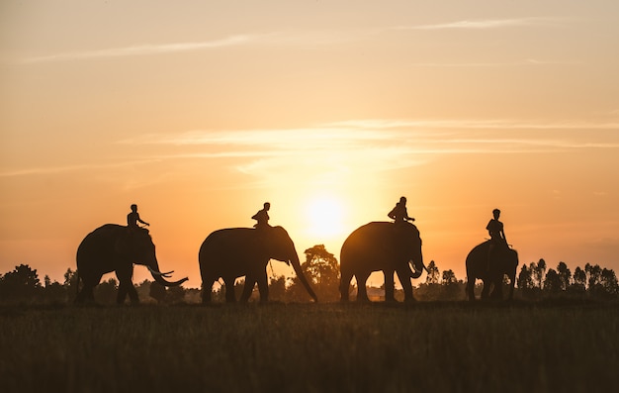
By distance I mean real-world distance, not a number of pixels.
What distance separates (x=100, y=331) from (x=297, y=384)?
9369 mm

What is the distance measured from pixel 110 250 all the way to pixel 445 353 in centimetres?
2751

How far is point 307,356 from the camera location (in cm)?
1491

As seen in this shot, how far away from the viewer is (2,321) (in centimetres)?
2605

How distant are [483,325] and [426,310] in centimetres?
878

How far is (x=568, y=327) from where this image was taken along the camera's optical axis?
20.7 meters

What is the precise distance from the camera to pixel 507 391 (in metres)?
12.3

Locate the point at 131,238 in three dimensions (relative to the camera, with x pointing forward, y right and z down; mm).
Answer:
(40438, -6868, 1598)

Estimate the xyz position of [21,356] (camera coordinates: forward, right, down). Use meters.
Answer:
(15.73, -4.31, 2.40)

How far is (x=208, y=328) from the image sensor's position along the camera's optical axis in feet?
70.6

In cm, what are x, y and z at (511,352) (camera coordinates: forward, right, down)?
(1588, 306, 236)

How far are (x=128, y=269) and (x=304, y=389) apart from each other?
29221 mm

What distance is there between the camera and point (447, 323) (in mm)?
21047

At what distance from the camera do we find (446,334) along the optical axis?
18.1 m

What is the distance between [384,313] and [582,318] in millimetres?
5540

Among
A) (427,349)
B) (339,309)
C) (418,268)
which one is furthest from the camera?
(418,268)

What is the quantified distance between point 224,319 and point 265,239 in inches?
637

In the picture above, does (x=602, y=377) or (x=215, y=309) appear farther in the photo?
(x=215, y=309)

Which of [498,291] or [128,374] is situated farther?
[498,291]

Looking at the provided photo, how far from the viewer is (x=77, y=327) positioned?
22.9 meters

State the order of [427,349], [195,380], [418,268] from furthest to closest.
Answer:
[418,268] → [427,349] → [195,380]

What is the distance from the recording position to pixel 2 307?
3378cm

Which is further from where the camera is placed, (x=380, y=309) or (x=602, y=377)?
(x=380, y=309)
